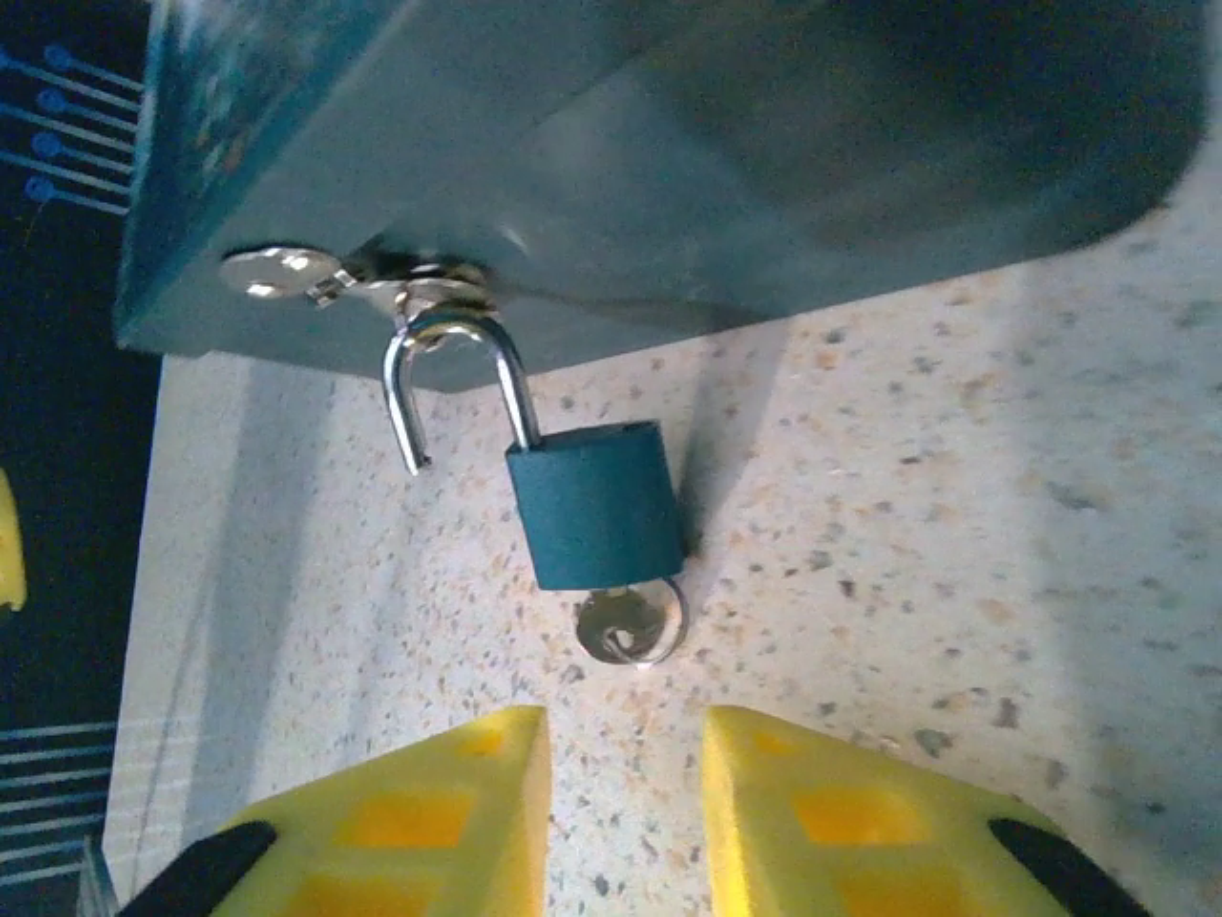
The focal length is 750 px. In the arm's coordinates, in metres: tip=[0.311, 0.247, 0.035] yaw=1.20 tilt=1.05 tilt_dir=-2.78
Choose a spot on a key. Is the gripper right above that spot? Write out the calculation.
Key: pixel (631, 619)
Spot straight below the gripper: (758, 728)
Error right in the picture ≈ -0.025 m
Error up in the picture ≈ 0.016 m
Picture right, in the arm's axes = (cos(yaw), sin(yaw)) = (cos(1.20), sin(1.20)) = (0.362, 0.932)
Picture up, in the arm's axes = (-sin(yaw), cos(yaw)) = (-0.932, 0.362)
Move = error right × picture right + error up × picture up = -0.025 × (0.362, 0.932) + 0.016 × (-0.932, 0.362) = (-0.024, -0.018) m
New position = tip + move = (0.311, 0.247) + (-0.024, -0.018) = (0.287, 0.229) m
Distance to move = √((-0.024)² + (-0.018)²) = 0.030 m
Lined up (within 0.02 m)? 0.030 ≥ 0.02, so no
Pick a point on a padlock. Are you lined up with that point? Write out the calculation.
Padlock: pixel (594, 501)
Spot straight below the gripper: (758, 728)
Error right in the picture ≈ -0.013 m
Error up in the picture ≈ 0.034 m
Picture right, in the arm's axes = (cos(yaw), sin(yaw)) = (cos(1.20), sin(1.20)) = (0.362, 0.932)
Picture up, in the arm's axes = (-sin(yaw), cos(yaw)) = (-0.932, 0.362)
Move = error right × picture right + error up × picture up = -0.013 × (0.362, 0.932) + 0.034 × (-0.932, 0.362) = (-0.036, 0.000) m
New position = tip + move = (0.311, 0.247) + (-0.036, 0.000) = (0.275, 0.247) m
Distance to move = √((-0.036)² + 0.000²) = 0.036 m
Lined up (within 0.02 m)? 0.036 ≥ 0.02, so no
